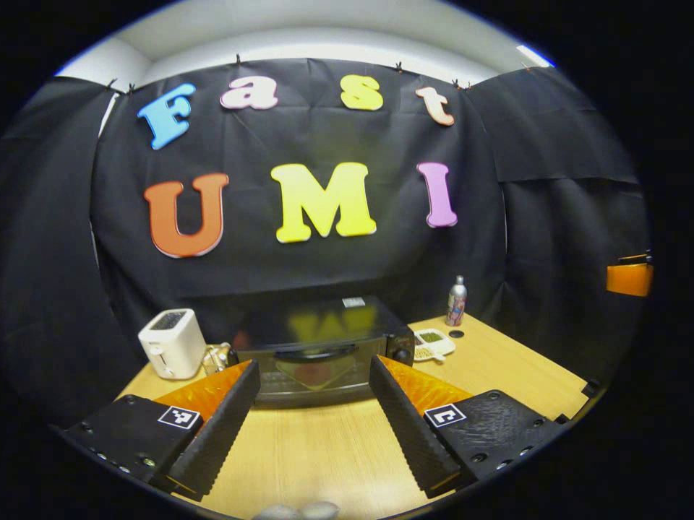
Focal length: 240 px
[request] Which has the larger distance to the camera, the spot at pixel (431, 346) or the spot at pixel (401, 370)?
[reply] The spot at pixel (431, 346)
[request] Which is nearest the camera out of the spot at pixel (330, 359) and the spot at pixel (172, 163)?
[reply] The spot at pixel (330, 359)
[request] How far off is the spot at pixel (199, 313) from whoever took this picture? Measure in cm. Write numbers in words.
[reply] Sixty centimetres
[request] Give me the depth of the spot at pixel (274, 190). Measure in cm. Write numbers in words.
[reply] Sixty-six centimetres
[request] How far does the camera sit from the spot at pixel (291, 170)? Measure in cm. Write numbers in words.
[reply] Sixty-seven centimetres
